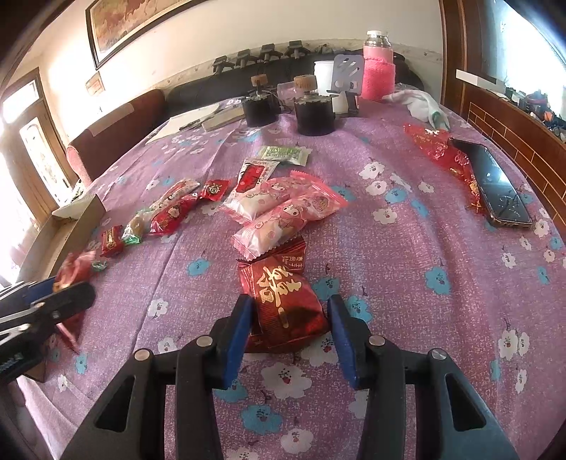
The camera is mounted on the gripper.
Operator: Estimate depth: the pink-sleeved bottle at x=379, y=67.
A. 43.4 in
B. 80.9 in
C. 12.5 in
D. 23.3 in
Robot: C
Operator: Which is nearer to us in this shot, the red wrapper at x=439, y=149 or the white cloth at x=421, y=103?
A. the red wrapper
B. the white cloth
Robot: A
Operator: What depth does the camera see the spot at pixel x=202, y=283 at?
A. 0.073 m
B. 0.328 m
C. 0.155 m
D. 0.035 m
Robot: C
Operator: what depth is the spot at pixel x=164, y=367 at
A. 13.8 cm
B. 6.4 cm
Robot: B
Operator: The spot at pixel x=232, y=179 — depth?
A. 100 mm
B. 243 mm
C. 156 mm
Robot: B
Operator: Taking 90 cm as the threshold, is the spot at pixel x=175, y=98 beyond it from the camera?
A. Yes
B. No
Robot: A
